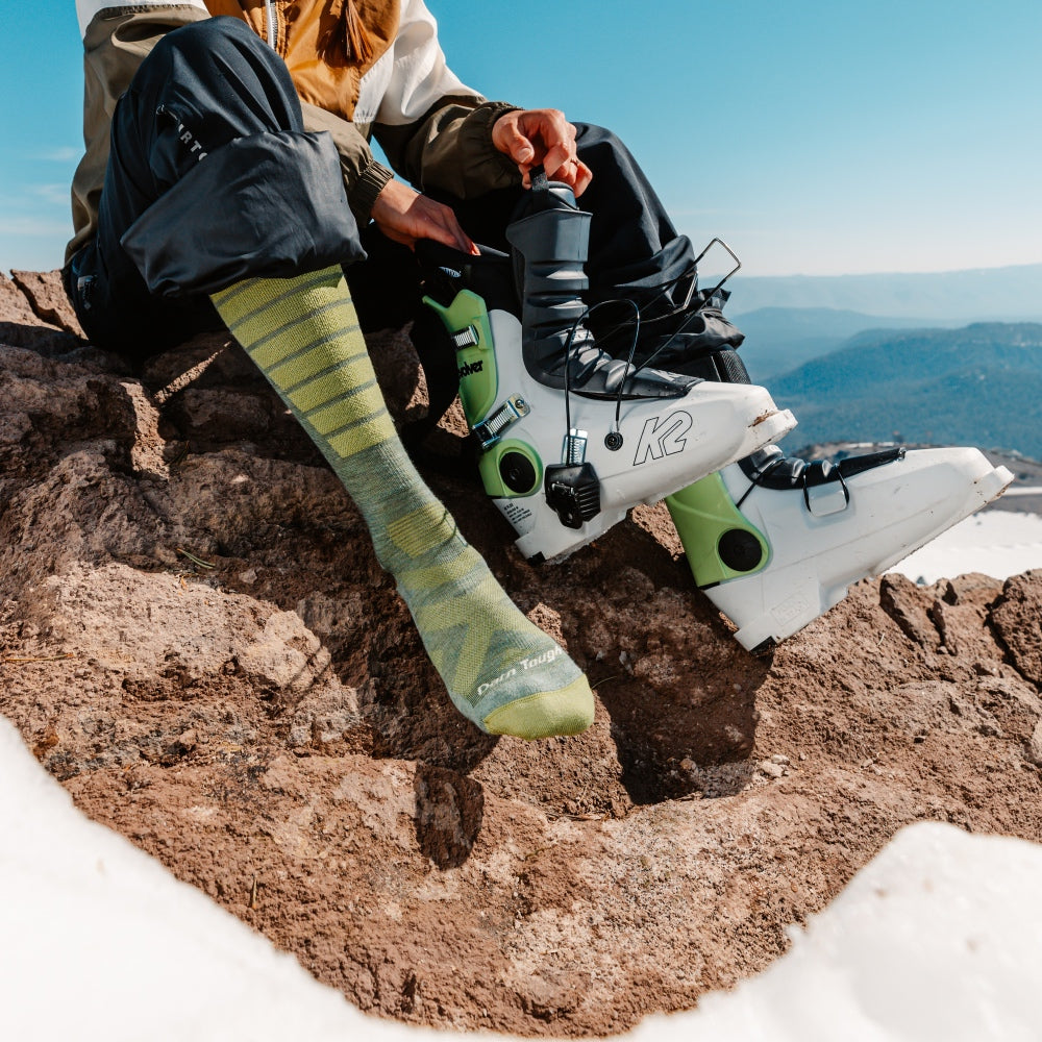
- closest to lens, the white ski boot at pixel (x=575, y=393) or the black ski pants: The black ski pants.
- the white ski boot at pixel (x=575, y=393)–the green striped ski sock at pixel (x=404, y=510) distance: 205 mm.
